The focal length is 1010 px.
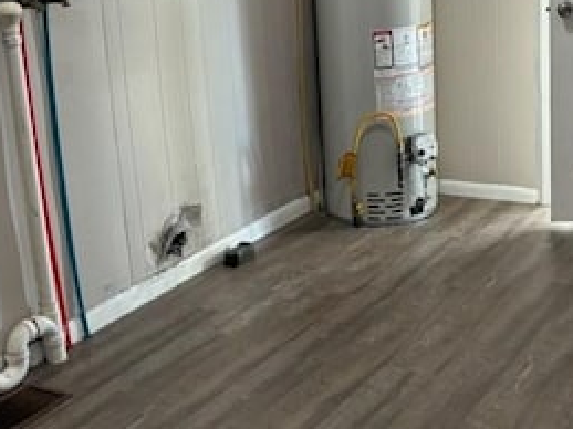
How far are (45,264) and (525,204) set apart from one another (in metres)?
2.21

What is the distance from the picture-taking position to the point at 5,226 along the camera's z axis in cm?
323

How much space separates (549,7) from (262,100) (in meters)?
1.27

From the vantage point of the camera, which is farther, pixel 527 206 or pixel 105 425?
pixel 527 206

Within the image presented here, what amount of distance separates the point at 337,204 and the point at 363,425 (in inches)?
72.3

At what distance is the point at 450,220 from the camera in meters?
4.42

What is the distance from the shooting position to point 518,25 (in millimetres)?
4330

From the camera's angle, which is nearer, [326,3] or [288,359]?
[288,359]

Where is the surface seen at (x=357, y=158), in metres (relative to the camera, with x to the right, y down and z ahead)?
(0.31, -0.24, 4.35)

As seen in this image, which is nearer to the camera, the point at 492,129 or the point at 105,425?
the point at 105,425

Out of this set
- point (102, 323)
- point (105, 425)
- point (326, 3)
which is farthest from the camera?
point (326, 3)

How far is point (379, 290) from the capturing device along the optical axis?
3.72m

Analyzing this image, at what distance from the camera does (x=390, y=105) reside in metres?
4.26

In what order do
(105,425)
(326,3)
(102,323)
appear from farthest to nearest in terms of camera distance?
1. (326,3)
2. (102,323)
3. (105,425)

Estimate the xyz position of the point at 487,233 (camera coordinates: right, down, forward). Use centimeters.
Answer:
(85, 8, 422)

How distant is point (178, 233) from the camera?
3884 millimetres

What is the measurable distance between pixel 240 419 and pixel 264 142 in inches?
65.7

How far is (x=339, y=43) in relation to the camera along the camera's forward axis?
4252mm

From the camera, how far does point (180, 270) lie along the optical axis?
3951 mm

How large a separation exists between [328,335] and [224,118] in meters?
1.12

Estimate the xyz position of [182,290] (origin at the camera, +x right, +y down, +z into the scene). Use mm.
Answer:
(-380, 281, 3894)

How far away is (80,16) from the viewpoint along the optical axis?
3.38m

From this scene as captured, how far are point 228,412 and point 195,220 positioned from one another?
1.19 meters
